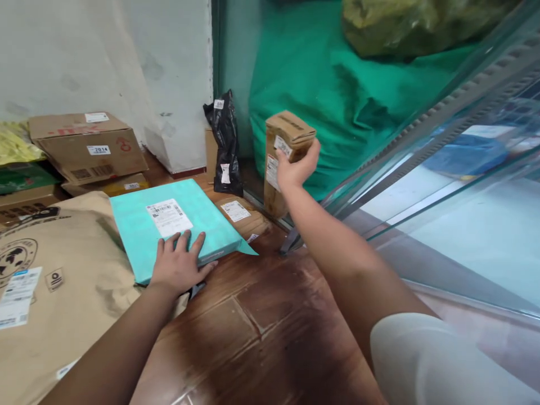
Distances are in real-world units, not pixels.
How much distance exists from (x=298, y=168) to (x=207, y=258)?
1.077ft

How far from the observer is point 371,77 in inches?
15.78

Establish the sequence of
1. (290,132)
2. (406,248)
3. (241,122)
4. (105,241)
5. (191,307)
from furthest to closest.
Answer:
(406,248) > (241,122) > (191,307) > (105,241) > (290,132)

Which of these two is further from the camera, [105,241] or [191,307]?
[191,307]

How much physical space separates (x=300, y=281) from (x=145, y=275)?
0.53 m

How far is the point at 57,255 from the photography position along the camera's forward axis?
30.6 centimetres

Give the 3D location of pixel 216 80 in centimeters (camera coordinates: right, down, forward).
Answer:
(-21.6, -65.8, 68.1)

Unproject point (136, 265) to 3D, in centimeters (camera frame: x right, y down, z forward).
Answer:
(-26.1, 16.5, 30.5)

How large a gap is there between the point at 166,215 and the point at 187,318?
0.42 meters

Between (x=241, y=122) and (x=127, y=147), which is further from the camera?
(x=241, y=122)

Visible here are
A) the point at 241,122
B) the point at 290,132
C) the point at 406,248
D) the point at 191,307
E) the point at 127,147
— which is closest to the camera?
the point at 290,132

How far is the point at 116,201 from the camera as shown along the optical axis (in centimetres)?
39.9

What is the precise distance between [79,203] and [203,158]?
0.64m

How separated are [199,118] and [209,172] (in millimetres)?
340

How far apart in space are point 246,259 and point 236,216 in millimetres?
224

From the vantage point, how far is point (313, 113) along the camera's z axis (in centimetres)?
55.5

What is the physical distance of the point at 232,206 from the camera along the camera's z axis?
0.69 metres

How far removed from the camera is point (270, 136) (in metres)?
0.38

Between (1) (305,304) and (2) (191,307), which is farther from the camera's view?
(1) (305,304)

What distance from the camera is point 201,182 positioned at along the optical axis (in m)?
0.98

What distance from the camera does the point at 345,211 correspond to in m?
0.58

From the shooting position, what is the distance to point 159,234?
0.36 meters

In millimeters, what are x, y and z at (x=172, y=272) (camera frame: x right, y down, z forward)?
(-174, 167, 289)
